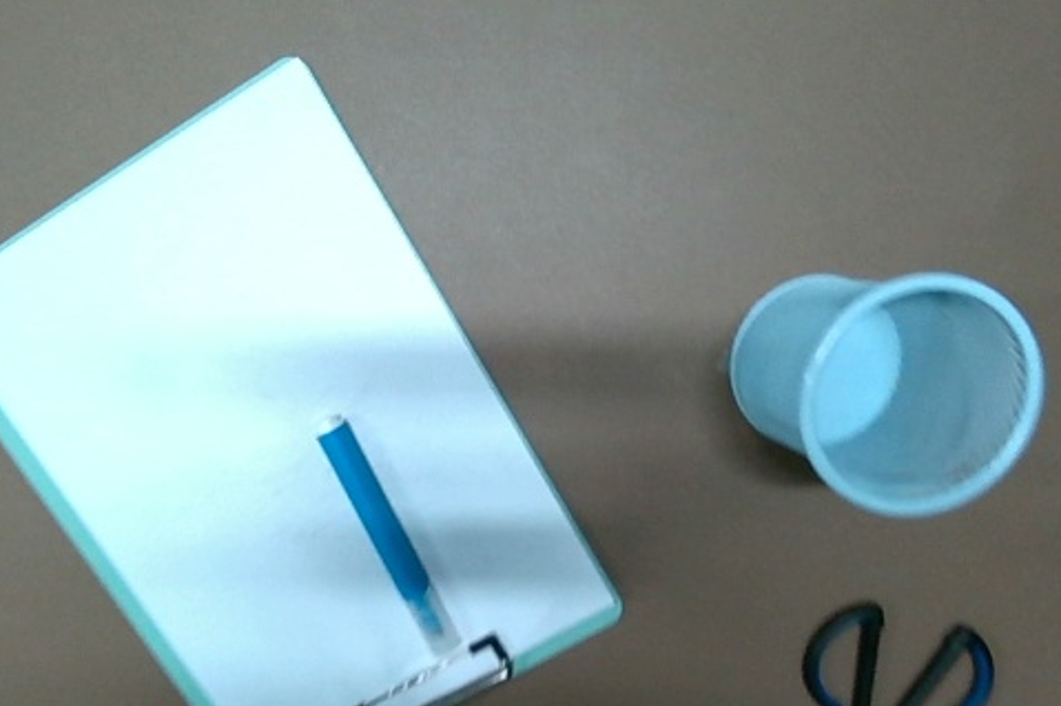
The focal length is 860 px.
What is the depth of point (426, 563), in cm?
43.3
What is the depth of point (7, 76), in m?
0.385
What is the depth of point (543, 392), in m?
0.416
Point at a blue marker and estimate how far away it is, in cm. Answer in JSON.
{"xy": [337, 439], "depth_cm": 40.6}
